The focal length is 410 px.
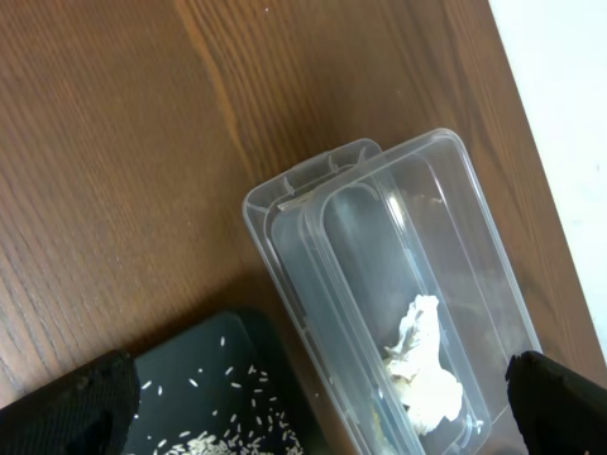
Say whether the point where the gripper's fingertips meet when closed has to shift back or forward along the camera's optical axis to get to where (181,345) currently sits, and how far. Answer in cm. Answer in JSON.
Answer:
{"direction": "forward", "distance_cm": 19.7}

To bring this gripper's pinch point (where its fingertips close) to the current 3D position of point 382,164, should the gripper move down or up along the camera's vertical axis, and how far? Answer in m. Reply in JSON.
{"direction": "up", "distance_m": 0.073}

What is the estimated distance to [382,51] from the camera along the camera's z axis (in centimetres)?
39.2

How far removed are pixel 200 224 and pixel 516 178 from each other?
0.368m

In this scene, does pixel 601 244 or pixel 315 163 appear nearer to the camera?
pixel 315 163

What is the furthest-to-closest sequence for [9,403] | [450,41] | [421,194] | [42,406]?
[450,41], [421,194], [9,403], [42,406]

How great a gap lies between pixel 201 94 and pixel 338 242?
160 mm

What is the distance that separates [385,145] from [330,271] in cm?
19.3

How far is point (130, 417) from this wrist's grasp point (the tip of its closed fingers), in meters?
0.045

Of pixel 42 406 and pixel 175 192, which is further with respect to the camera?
pixel 175 192

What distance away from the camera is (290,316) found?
1.097ft

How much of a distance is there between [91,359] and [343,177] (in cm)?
20.1

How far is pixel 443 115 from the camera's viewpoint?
42.3cm

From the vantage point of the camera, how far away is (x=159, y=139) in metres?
0.299

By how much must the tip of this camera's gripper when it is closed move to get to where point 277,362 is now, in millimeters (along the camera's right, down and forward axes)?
(-24, 72, 228)

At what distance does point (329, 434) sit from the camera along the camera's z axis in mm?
342

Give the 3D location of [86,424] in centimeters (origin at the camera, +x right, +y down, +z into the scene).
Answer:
(-4.1, 3.7, 7.9)

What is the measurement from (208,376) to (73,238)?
5.17 inches

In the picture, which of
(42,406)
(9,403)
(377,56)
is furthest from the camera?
(377,56)

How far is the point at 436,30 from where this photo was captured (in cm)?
42.6

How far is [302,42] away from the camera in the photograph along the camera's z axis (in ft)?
1.167

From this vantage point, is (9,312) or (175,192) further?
(175,192)

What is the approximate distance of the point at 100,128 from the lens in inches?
11.14

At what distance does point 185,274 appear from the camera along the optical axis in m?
0.301

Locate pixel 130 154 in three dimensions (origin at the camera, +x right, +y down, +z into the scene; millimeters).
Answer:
(-119, -51, 290)

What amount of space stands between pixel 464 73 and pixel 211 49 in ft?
0.908

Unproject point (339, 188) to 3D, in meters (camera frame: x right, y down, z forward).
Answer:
(0.021, -0.022, 0.238)
